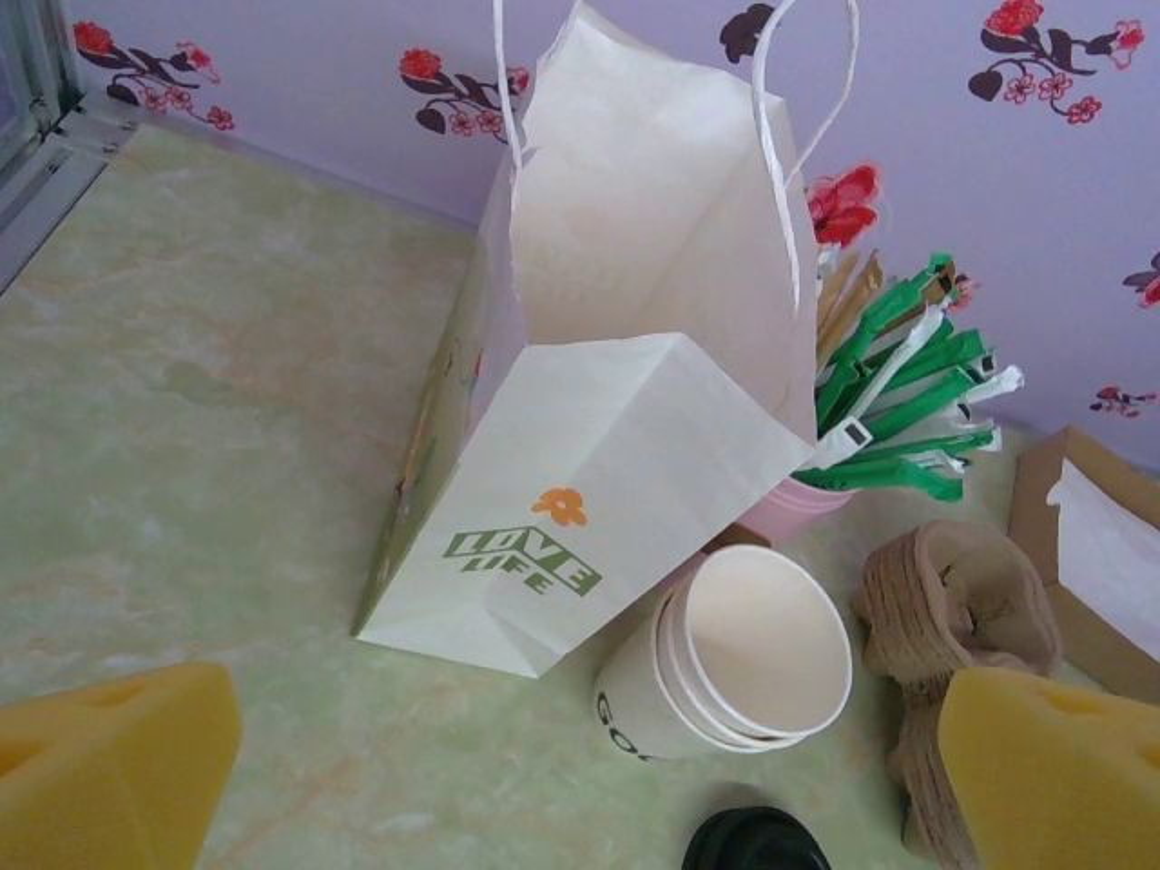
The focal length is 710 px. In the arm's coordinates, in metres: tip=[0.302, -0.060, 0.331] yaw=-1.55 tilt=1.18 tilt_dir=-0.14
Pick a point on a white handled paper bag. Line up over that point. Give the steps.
White handled paper bag: at (618, 397)
Where the gripper would land: (335, 868)
Error right in the image ≈ 0.041 m
Error up in the image ≈ 0.119 m
Image right, in the arm's axes = (cos(yaw), sin(yaw)) = (cos(-1.55), sin(-1.55)) = (0.021, -1.000)
Image up, in the arm's axes = (-sin(yaw), cos(yaw)) = (1.000, 0.021)
Move = error right · image right + error up · image up = 0.041 · (0.021, -1.000) + 0.119 · (1.000, 0.021) = (0.120, -0.039) m
Goal = tip + move = (0.302, -0.060) + (0.120, -0.039) = (0.422, -0.099) m
Length of the move = √(0.120² + (-0.039)²) = 0.126 m
Lined up to begin with (within 0.02 m)? 0.126 ≥ 0.02, so no
